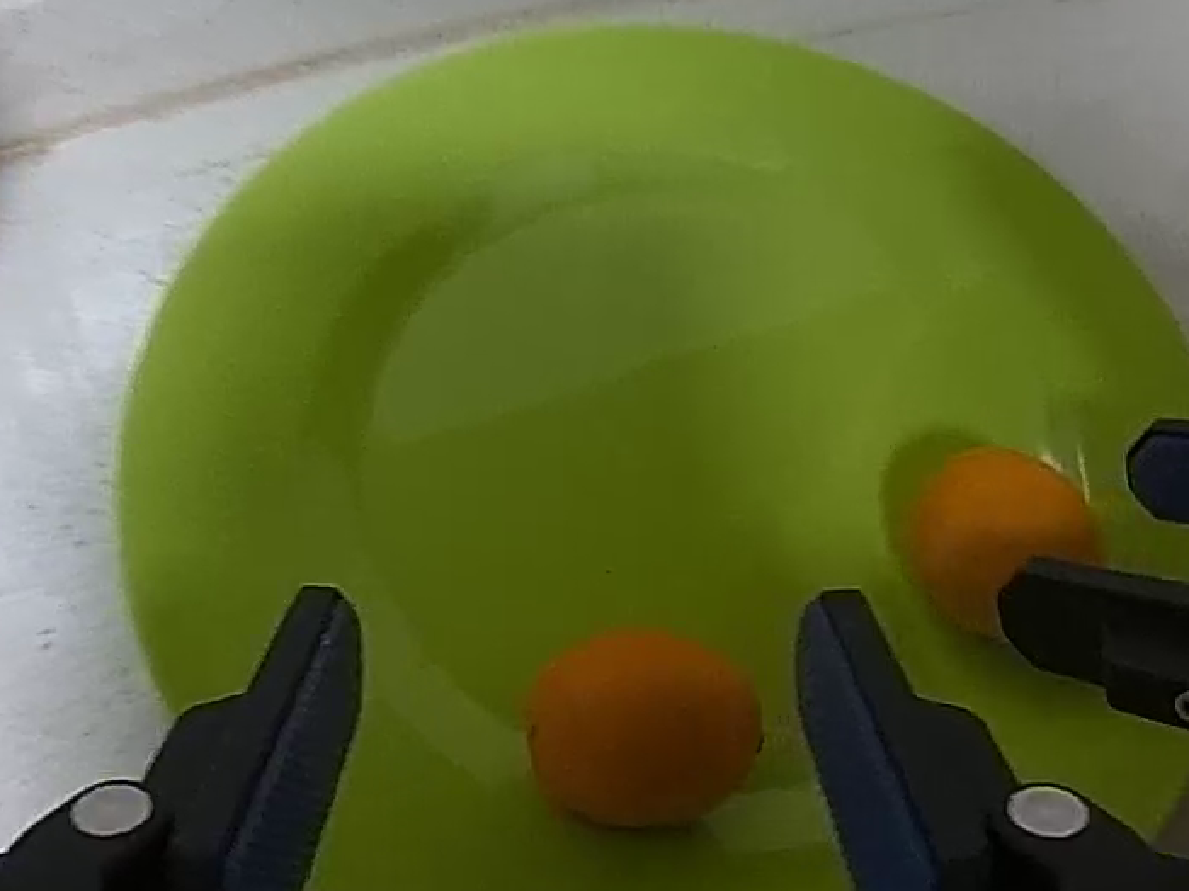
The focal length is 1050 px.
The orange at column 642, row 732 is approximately 3.6 centimeters in width.
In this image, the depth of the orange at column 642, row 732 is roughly 14.5 centimeters.
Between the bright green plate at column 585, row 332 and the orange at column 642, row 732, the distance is 9.3 centimeters.
